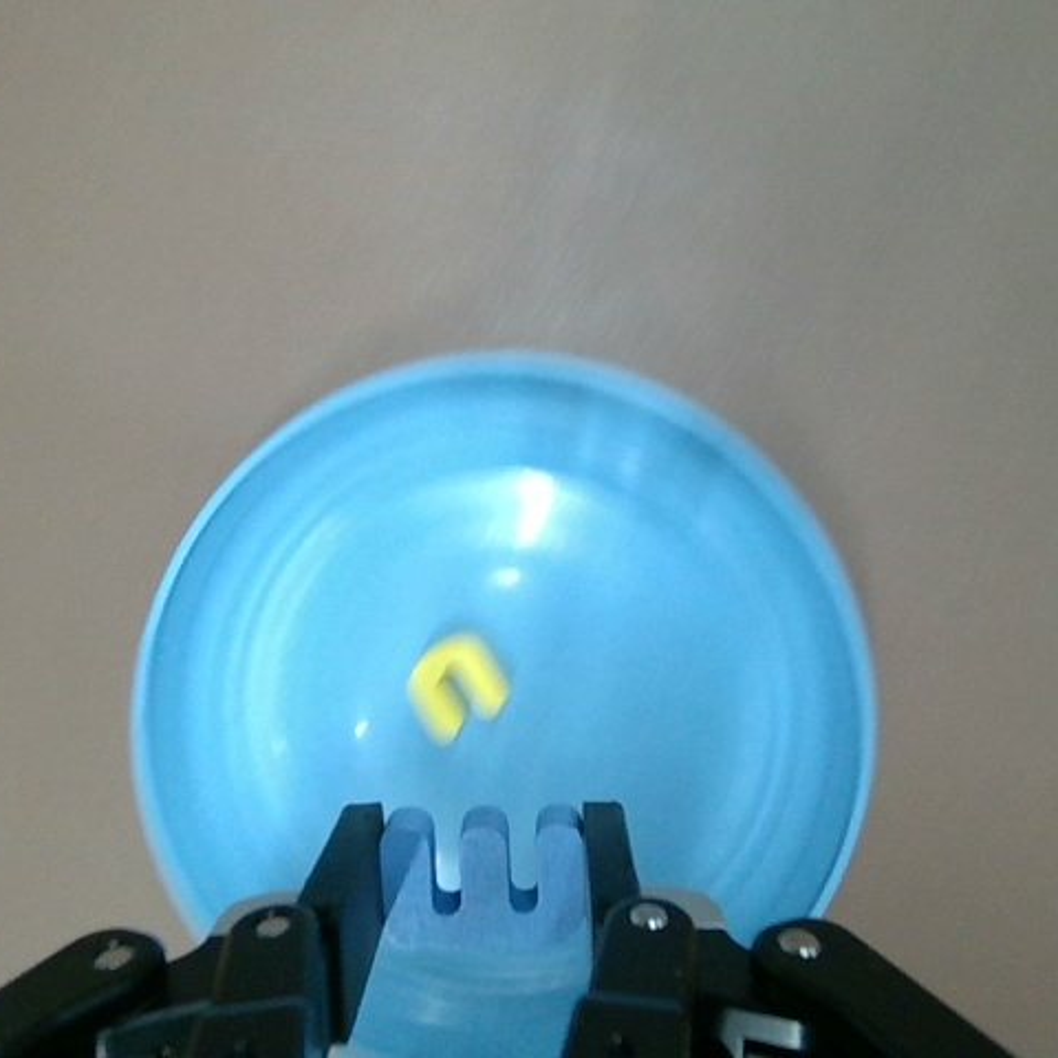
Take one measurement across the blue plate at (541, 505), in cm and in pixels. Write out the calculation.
Actual size ≈ 19.1 cm
Edge pixels: (145, 638), (868, 650)
Size in pixels = √((868 - 145)² + (650 - 638)²) = 723 px
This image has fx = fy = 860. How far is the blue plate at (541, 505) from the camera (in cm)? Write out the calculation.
Distance from the camera = focal length × actual size / size in pixels = 860 × 19.1 / 723 = 22.7 cm
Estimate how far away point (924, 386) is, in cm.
24.5
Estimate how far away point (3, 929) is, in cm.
25.6
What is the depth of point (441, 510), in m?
0.245
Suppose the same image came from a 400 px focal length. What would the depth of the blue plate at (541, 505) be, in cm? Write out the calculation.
Distance from the camera = focal length × actual size / size in pixels = 400 × 19.1 / 723 = 10.6 cm
